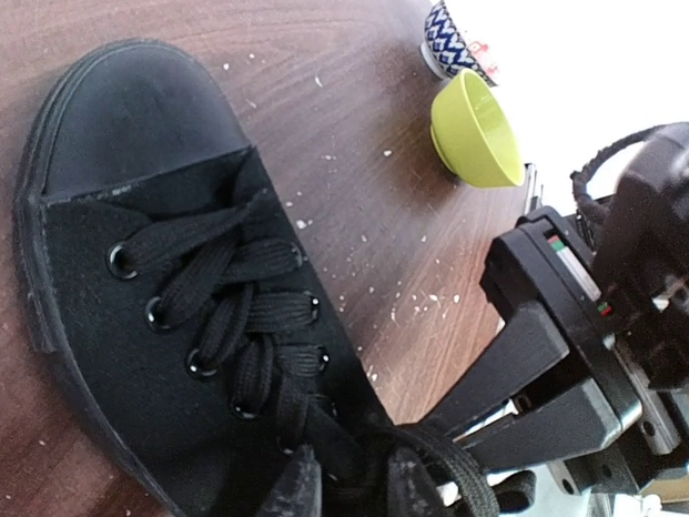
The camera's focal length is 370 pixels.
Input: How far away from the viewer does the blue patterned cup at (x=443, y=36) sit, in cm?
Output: 30.9cm
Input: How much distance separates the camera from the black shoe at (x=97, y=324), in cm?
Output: 7.6cm
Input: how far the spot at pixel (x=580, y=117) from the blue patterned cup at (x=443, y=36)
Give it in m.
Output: 0.366m
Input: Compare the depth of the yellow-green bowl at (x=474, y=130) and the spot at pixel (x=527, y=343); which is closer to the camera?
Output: the spot at pixel (x=527, y=343)
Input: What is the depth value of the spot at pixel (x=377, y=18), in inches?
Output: 12.1in
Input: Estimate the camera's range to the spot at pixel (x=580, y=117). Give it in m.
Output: 0.514m
